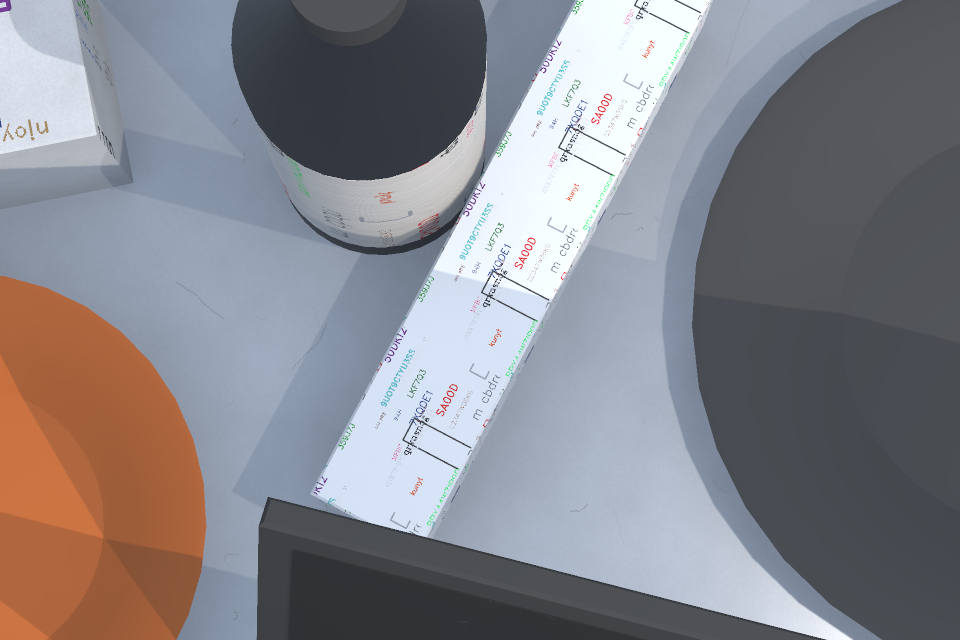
> Estimate the true distance between point x=393, y=29 and point x=623, y=14. Report lengths in centimeters. Just the number.
15.5
> Depth to point x=953, y=224, please. Report lengths in centimeters. Just the number.
72.6
> Is point x=11, y=352 in front of point x=543, y=607, as seen from the camera? True or false?
false
